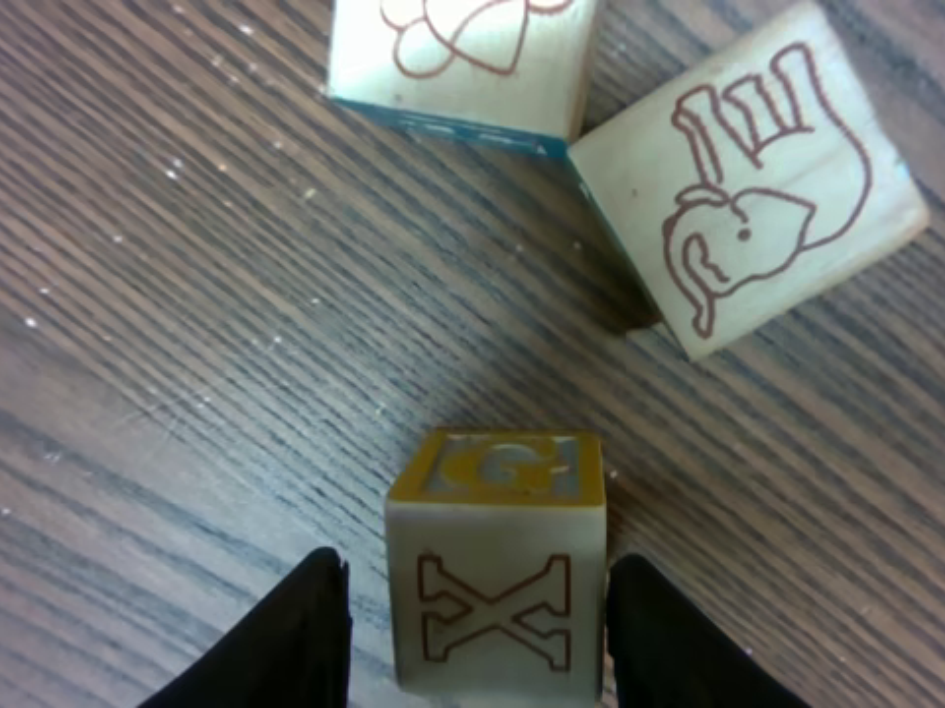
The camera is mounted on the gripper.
Input: Would moving the yellow-faced cube at (x=497, y=494) leftward in the camera view bring it horizontally closer to the elephant cube at (x=751, y=189)?
Output: No.
Input: To get the yellow-faced cube at (x=497, y=494) sliding away from the elephant cube at (x=751, y=189), which side of it do I hit, right or left, camera view?
Output: Right.
